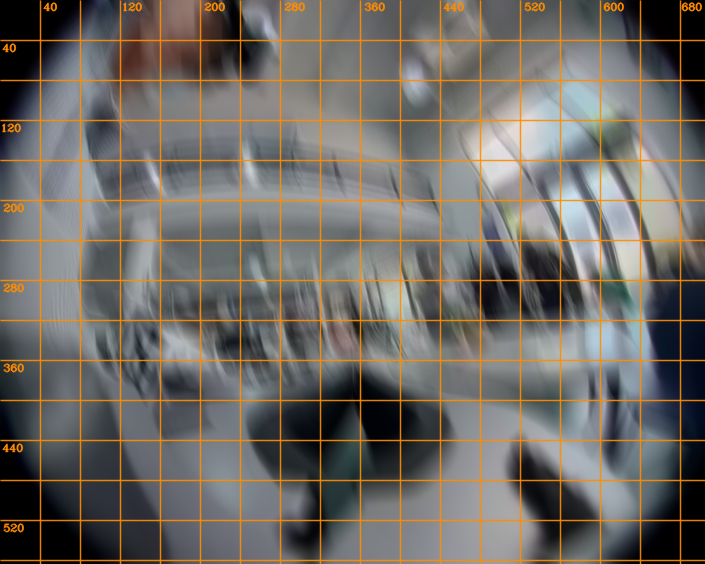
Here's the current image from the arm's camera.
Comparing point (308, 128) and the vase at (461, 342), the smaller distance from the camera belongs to the vase at (461, 342).
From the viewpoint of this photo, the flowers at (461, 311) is 0.74 m away.
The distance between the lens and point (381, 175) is 3.16 m.
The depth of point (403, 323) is 5.33 m.
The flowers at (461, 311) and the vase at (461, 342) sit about 0.16 m from each other.
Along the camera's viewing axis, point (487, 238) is 2.88 m out.
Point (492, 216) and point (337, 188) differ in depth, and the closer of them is point (337, 188).
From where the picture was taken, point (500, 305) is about 2.73 m away.
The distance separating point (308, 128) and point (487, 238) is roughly 4.62 m.
